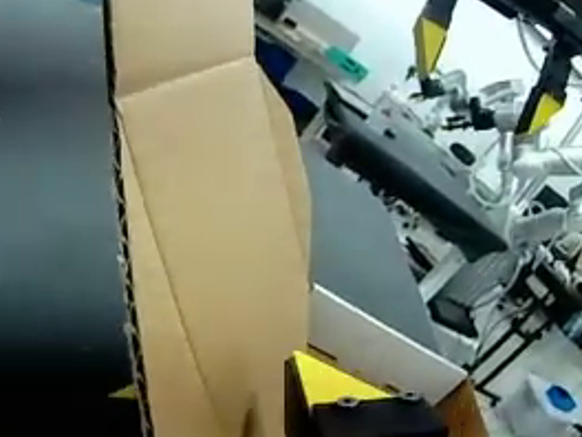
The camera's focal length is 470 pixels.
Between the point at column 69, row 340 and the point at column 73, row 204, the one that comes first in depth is the point at column 69, row 340.
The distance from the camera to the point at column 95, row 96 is 41 cm.
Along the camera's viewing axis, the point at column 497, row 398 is 226 cm out.
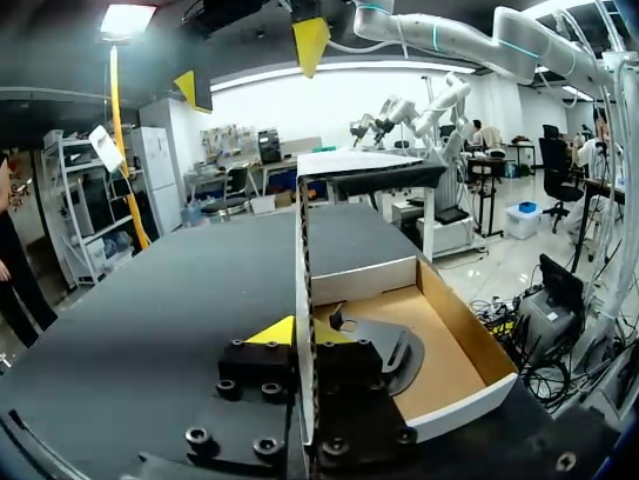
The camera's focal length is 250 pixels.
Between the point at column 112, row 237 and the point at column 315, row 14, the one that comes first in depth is the point at column 315, row 14.
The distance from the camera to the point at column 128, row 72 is 256 cm.
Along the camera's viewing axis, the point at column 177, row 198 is 409 cm out.
